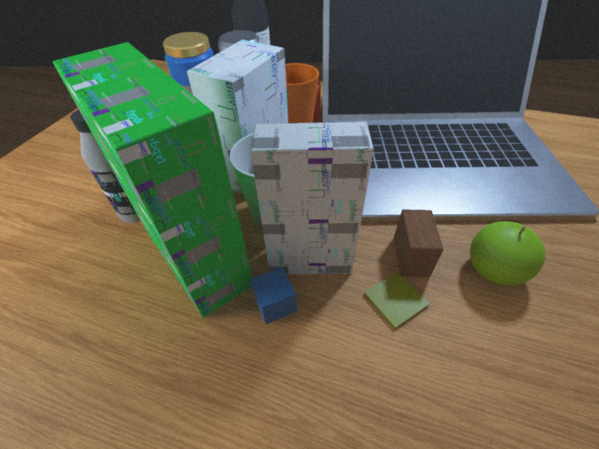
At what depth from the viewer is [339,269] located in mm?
363

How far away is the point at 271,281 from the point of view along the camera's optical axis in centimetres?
32.4

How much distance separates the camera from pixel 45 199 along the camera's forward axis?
462mm

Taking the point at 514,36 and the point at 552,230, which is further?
the point at 514,36

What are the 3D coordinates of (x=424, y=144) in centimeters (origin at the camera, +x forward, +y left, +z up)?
(50.9, -19.1, 12.3)

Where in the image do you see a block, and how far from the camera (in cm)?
[417, 243], 33.1 cm

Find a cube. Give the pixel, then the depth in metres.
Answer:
(274,295), 0.314 metres

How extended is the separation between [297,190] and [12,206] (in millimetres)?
427

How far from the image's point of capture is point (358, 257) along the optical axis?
384 mm

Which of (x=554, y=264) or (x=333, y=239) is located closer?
(x=333, y=239)

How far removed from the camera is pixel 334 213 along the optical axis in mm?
297

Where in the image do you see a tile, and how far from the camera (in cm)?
(396,299), 34.1 cm

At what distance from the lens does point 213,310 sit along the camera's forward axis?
339mm

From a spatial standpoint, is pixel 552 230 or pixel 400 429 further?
pixel 552 230

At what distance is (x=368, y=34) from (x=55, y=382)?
584 mm

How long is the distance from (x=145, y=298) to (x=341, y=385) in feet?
0.718

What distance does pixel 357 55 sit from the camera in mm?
524

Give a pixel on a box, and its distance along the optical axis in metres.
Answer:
[165, 167], 0.210 metres

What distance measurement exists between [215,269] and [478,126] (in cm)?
47.9

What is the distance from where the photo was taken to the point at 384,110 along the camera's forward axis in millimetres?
552

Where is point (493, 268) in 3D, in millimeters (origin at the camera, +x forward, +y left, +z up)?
(327, -191, -43)
